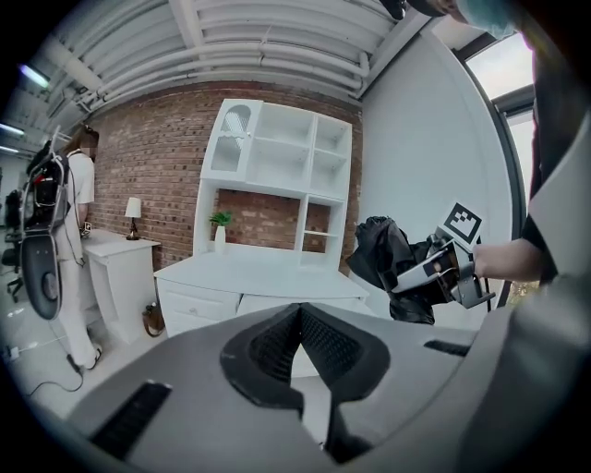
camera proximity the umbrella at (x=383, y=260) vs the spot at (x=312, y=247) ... umbrella at (x=383, y=260)
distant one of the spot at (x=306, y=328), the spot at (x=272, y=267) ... spot at (x=272, y=267)
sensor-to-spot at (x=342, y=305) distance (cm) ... 57.7
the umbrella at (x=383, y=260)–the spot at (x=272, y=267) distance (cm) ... 74.6
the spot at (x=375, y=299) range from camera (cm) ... 98.6
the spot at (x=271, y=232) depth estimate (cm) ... 119.3
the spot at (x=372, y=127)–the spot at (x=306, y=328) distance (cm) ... 175.2
